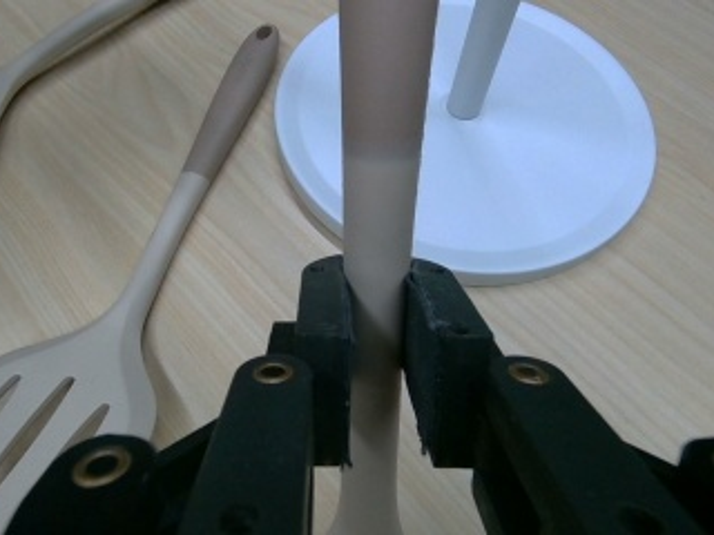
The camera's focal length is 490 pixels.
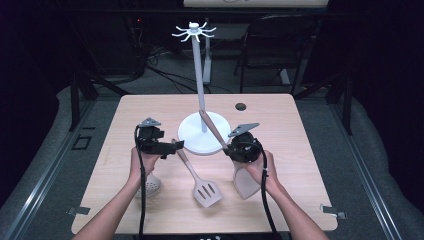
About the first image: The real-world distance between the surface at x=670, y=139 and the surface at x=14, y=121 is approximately 37.7 centimeters.
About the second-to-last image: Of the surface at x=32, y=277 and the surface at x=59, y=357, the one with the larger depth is the surface at x=32, y=277.
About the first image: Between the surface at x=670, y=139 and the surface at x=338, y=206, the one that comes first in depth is the surface at x=338, y=206.
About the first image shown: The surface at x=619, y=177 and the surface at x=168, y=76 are 26.0 centimeters apart.
